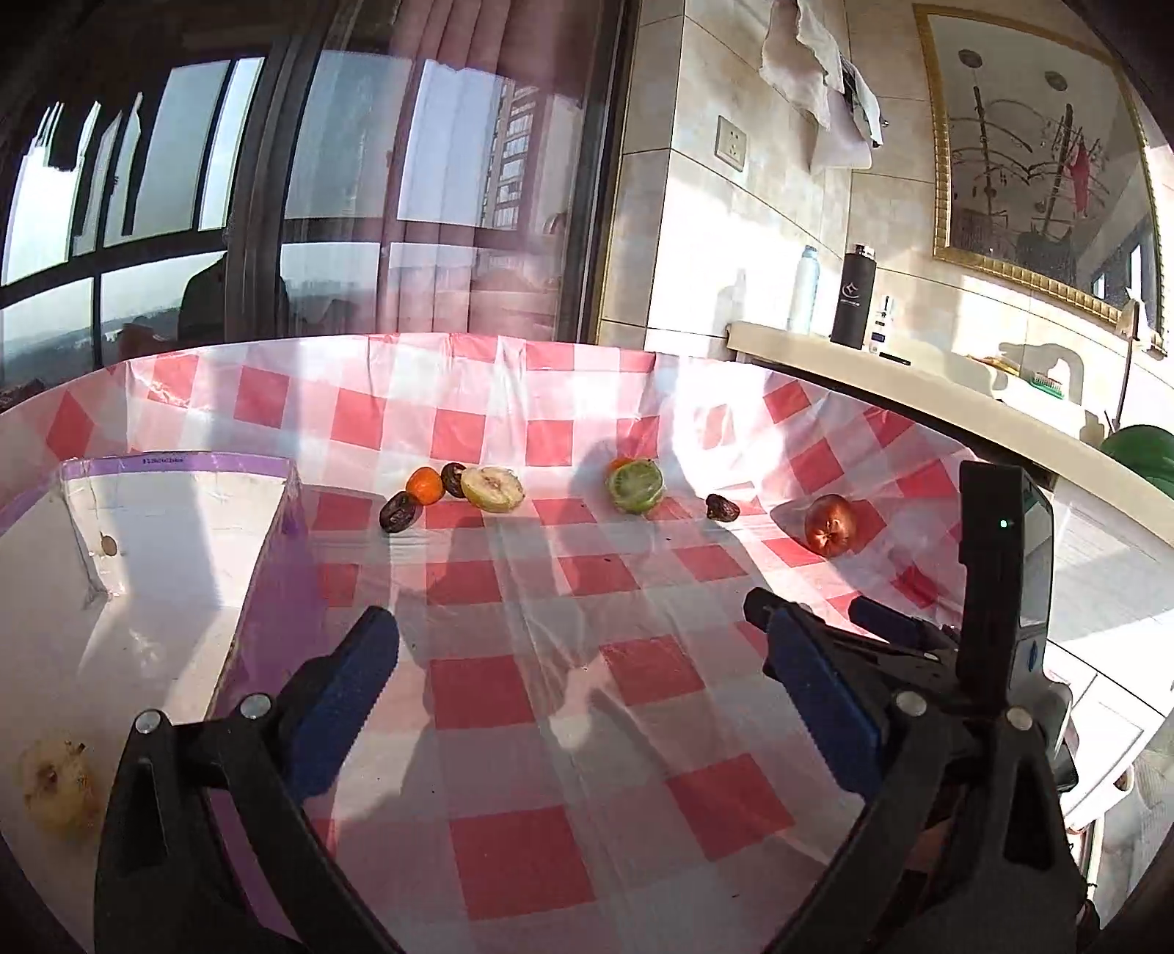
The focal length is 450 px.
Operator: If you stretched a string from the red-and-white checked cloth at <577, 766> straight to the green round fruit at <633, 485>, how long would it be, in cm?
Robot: 31.4
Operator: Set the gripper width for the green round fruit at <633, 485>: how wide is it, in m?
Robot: 0.058
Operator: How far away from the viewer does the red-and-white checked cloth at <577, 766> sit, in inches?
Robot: 8.1
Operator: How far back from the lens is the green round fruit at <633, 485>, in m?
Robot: 0.477
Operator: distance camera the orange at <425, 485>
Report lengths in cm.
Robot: 42.9
